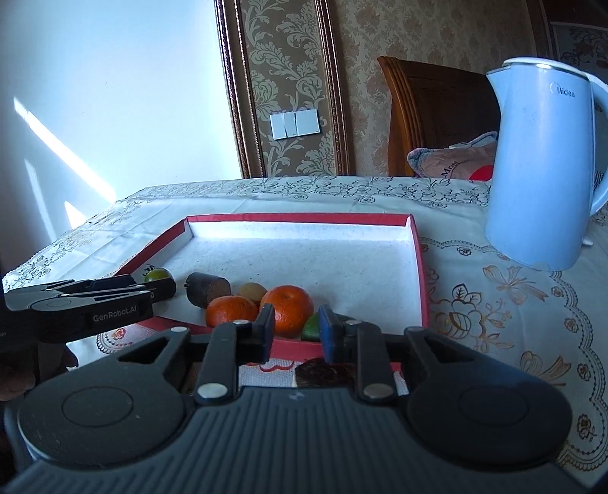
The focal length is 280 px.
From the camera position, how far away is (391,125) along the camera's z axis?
106.1cm

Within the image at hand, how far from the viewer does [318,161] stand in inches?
39.79

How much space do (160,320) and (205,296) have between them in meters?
0.048

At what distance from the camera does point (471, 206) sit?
0.382 m

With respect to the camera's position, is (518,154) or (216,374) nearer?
(216,374)

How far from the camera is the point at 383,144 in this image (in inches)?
44.65

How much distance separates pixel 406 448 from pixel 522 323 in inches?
8.78

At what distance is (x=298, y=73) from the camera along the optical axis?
85.7 centimetres

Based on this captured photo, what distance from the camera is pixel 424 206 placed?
40.1cm

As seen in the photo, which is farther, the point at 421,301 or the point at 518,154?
the point at 518,154

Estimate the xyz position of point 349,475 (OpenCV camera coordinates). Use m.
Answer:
(0.009, 0.038, 0.034)

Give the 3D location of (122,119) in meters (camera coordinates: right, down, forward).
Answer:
(-0.589, -0.412, 0.771)

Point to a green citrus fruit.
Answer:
(314, 327)

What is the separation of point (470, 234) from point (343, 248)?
6.70 inches

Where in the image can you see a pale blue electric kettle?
(540,163)

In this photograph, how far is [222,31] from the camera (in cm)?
70.3

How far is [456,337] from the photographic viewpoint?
18.8cm

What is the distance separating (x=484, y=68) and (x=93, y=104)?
1986mm

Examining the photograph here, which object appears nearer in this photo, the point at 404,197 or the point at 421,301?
the point at 421,301
